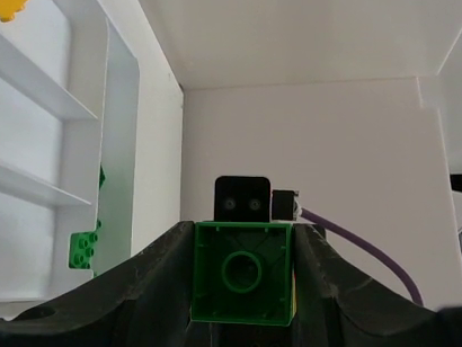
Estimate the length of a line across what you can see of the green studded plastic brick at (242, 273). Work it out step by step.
True size: about 3.1 cm
Edges: (241, 323), (244, 223)
Apparent size = sqrt((244 - 241)^2 + (323 - 223)^2) = 100 px
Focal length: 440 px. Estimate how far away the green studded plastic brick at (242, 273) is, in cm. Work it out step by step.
Distance from the camera = focal length * true size / apparent size = 440 * 3.1 / 100 = 13.6 cm
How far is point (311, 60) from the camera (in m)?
0.868
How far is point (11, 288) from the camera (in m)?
0.315
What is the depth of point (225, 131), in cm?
93.3
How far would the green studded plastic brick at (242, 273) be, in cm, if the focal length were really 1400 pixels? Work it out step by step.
Distance from the camera = focal length * true size / apparent size = 1400 * 3.1 / 100 = 43.4 cm
